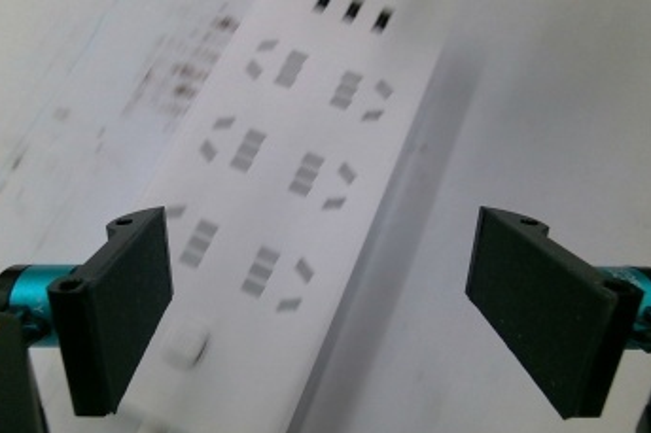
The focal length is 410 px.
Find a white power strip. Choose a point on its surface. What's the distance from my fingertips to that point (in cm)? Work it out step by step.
Where the fingertips would meet: at (319, 254), depth ~ 11.4 cm
White power strip: at (271, 178), depth ~ 16.0 cm
Forward = object depth - fingertip depth = 16.0 - 11.4 = 4.6 cm
Right of the fingertips ~ -1.4 cm
Down from the fingertips ~ -2.6 cm
Straight-line distance = sqrt(forward**2 + right**2 + down**2) = sqrt(4.6**2 + (-1.4)**2 + (-2.6)**2) = 5.5 cm
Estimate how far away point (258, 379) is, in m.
0.14
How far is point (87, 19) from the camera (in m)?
0.22
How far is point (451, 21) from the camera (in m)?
0.18
